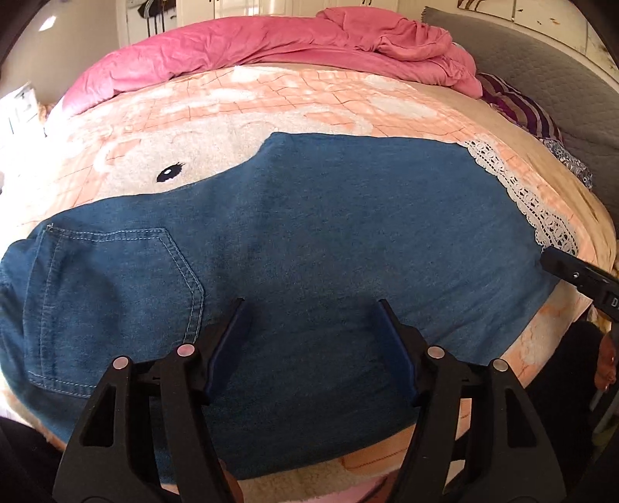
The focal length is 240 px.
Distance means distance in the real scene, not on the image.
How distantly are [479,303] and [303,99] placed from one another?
0.35 metres

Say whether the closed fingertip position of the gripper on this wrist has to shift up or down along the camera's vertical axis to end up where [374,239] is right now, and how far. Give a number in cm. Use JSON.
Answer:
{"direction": "up", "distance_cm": 3.9}

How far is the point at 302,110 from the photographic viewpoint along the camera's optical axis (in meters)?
0.29

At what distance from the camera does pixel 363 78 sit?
460 millimetres

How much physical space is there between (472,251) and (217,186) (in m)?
0.18

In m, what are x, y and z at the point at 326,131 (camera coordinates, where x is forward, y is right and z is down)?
(0.254, 0.020, -0.133)

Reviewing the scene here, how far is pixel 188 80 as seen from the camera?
0.41 meters

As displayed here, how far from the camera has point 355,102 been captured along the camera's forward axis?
1.070 ft

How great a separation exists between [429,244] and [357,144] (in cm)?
11.3

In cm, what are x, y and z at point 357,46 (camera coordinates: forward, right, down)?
(56.9, 15.9, -66.2)

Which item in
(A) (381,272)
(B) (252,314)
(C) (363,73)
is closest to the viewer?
(B) (252,314)

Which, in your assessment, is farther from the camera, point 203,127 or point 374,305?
point 203,127

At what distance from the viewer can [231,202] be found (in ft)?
0.46

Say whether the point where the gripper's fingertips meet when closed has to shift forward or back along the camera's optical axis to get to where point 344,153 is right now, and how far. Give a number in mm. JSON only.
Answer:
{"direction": "forward", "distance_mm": 50}

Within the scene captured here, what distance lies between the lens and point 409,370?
0.07 metres

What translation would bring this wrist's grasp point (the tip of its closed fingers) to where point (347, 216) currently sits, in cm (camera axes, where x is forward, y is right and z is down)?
(1.1, 2.3, -5.3)

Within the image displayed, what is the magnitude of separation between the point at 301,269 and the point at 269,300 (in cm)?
2.3

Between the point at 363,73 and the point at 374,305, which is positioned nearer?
the point at 374,305

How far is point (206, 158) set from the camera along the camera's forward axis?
21.1cm

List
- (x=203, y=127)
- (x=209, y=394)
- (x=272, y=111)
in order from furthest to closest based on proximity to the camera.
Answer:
(x=272, y=111) > (x=203, y=127) > (x=209, y=394)

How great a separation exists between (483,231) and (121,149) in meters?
0.41

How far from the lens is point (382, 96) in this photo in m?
0.38

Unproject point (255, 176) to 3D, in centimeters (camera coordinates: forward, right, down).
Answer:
(15.3, -3.6, -4.7)

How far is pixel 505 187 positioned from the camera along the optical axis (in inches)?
7.56

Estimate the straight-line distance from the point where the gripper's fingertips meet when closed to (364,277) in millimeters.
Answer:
36

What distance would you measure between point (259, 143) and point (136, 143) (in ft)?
0.59

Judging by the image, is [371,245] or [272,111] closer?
[371,245]
